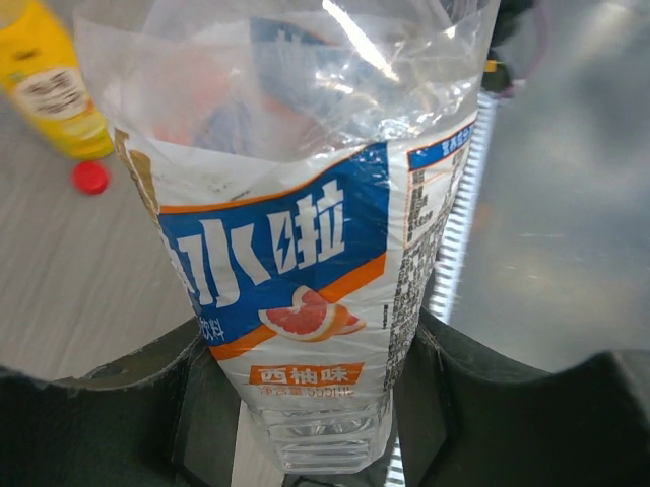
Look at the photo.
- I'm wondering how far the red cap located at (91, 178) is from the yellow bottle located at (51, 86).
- approximately 11.3 centimetres
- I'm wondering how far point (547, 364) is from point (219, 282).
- approximately 49.3 centimetres
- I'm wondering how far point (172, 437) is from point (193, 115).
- approximately 5.7 centimetres
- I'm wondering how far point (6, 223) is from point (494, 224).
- approximately 50.8 centimetres
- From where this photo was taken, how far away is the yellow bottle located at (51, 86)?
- approximately 27.6 centimetres
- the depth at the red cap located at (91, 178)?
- approximately 37.4 centimetres
